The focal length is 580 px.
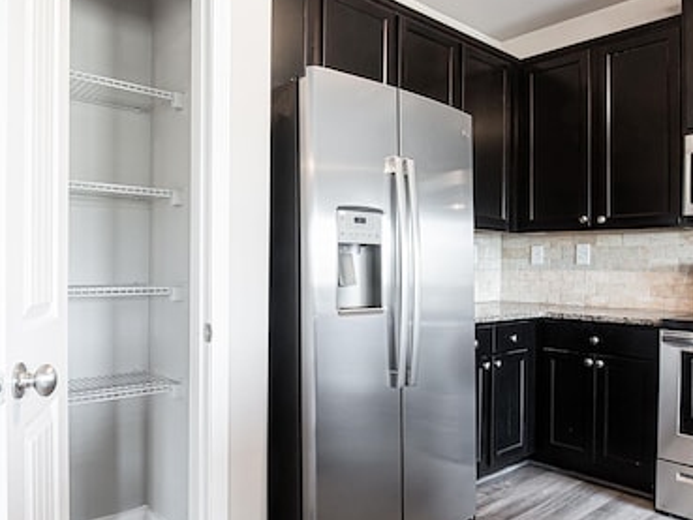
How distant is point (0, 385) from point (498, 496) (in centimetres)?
265

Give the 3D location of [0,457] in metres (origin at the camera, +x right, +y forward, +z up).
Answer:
(-0.67, 1.09, -0.38)

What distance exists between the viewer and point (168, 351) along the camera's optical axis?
7.86 ft

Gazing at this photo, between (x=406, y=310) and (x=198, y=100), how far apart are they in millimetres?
1093

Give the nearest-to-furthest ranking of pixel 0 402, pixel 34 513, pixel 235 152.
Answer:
pixel 0 402
pixel 34 513
pixel 235 152

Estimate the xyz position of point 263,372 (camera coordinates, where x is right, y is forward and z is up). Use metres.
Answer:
(-0.30, 2.04, -0.40)

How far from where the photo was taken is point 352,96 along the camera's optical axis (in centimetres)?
210

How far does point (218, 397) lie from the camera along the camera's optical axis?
1.91 meters

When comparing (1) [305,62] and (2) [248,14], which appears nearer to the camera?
(2) [248,14]

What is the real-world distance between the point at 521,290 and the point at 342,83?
101 inches

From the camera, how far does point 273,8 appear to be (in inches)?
93.2

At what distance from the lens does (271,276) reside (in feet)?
7.09

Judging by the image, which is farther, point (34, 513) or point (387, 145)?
point (387, 145)

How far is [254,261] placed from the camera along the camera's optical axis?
2.02m

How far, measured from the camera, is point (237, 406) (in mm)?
1962

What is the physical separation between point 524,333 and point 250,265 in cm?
194

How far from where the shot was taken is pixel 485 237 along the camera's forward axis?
4121mm

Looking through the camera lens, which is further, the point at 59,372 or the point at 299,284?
the point at 299,284

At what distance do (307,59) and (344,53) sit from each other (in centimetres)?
25

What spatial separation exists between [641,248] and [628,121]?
78 centimetres

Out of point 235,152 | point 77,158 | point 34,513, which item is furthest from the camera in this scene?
point 77,158

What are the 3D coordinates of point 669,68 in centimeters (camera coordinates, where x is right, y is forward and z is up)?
(173, 315, 103)

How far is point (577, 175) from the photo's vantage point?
140 inches
